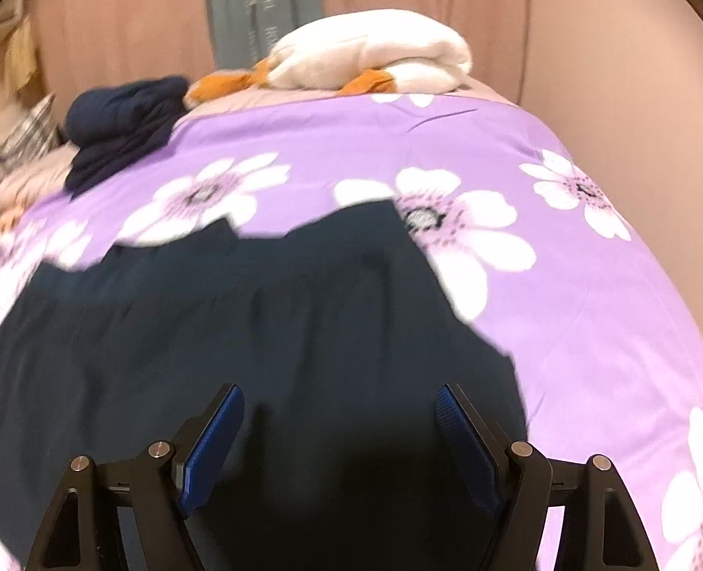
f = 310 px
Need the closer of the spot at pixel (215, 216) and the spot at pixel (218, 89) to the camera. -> the spot at pixel (215, 216)
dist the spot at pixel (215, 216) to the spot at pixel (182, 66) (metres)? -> 1.165m
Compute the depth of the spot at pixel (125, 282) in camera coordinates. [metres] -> 0.219m
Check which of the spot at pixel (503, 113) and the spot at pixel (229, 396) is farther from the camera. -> the spot at pixel (503, 113)
